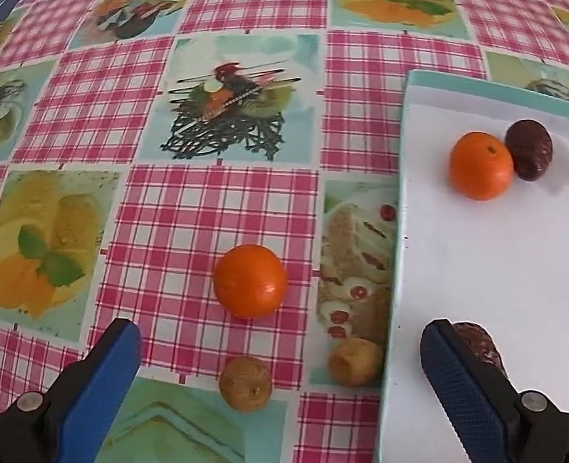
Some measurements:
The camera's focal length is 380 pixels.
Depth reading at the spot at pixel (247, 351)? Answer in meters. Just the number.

0.181

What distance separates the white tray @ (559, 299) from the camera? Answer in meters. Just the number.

0.172

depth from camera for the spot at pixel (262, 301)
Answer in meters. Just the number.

0.167

